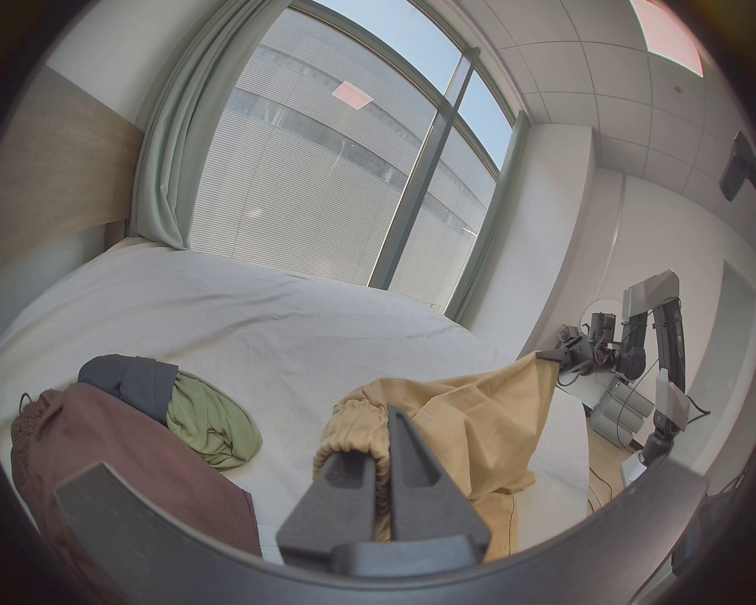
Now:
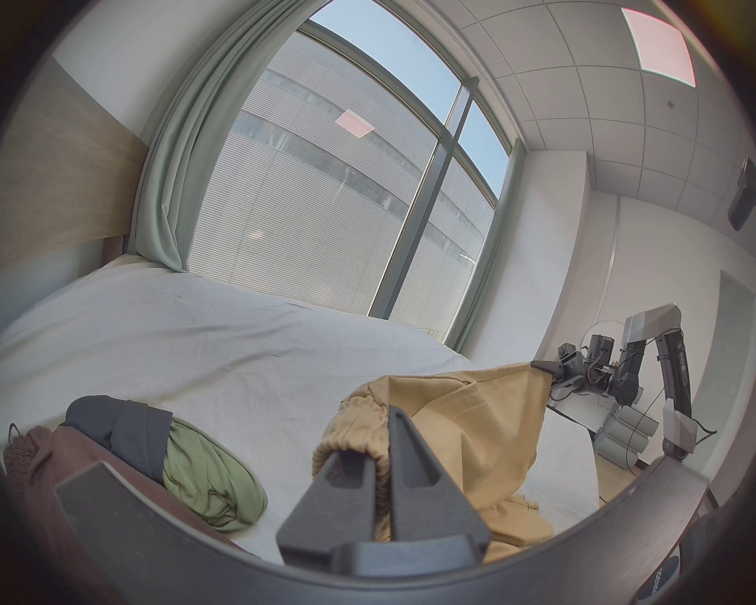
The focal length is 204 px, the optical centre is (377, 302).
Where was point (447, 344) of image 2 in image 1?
[446, 315]
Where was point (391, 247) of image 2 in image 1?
[390, 218]
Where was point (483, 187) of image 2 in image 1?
[484, 158]
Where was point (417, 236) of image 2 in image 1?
[415, 207]
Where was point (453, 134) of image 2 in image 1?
[452, 104]
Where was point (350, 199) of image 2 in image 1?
[347, 171]
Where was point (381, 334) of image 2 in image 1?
[379, 303]
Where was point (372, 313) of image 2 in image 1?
[372, 284]
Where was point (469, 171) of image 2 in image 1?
[470, 141]
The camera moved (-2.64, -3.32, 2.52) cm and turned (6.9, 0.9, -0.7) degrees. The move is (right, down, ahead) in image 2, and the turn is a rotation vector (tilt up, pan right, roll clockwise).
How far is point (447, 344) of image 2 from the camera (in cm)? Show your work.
Same point in image 1: (446, 315)
Lens distortion: small
Corrected for the turn = (446, 315) rotated by (-6.9, -0.9, 0.7) degrees = (443, 341)
Disparity in x = 443 − 447 = -4 px, too small to triangulate
Estimated depth ≈ 202.0 cm
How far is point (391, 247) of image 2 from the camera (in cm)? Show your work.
Same point in image 1: (390, 218)
Lens distortion: small
Corrected for the turn = (390, 218) rotated by (-6.9, -0.9, 0.7) degrees = (387, 246)
Disparity in x = 387 − 391 = -4 px, too small to triangulate
Estimated depth ≈ 153.9 cm
